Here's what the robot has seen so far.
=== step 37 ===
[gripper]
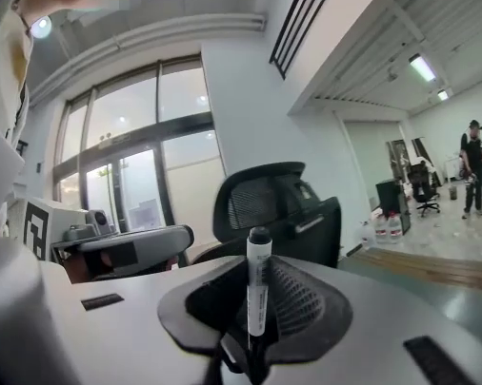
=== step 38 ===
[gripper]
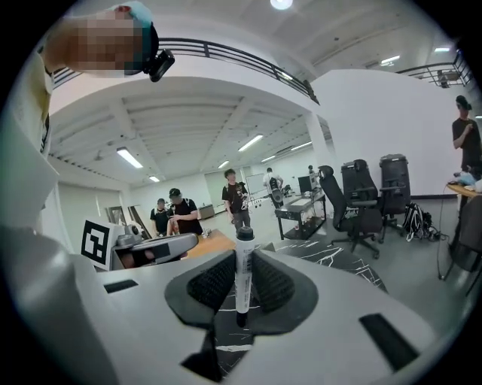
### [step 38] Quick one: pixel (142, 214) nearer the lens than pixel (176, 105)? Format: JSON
{"answer": false}

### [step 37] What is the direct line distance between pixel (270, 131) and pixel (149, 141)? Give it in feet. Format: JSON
{"answer_ft": 6.6}

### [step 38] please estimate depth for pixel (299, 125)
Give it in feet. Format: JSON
{"answer_ft": 11.1}

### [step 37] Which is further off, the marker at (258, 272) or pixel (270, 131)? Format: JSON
{"answer": "pixel (270, 131)"}

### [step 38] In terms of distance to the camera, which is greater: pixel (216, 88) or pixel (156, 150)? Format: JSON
{"answer": "pixel (156, 150)"}

